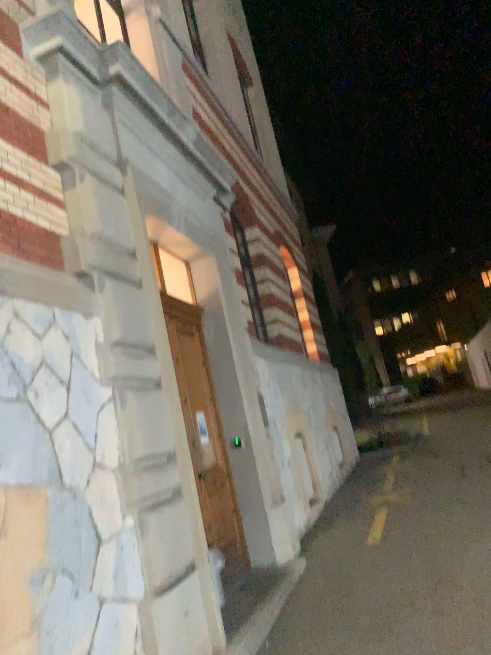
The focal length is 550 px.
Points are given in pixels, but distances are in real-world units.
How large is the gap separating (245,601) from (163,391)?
182 centimetres

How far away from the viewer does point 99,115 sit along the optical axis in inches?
166

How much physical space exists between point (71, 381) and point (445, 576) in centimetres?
334

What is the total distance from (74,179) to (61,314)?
1.14m

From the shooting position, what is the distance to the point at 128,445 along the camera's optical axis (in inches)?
136

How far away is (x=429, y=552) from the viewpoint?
4.86 meters

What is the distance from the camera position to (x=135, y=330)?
3.90m

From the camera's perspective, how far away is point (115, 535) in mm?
3129

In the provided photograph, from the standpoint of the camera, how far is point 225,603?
4.18m

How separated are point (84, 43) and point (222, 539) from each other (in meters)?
4.07

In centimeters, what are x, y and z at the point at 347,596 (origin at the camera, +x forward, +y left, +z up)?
(434, -82, -219)

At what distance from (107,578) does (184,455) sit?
3.83 ft

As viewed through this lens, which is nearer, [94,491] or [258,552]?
[94,491]

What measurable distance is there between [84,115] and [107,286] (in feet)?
4.50

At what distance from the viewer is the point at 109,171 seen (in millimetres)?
4152

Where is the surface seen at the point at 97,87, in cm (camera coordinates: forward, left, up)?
(425, 115, 182)

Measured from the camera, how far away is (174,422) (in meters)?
3.97

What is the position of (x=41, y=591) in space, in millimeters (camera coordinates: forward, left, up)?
(2463, 918, -1221)

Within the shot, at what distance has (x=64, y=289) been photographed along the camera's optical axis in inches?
129

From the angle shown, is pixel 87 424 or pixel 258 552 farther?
pixel 258 552
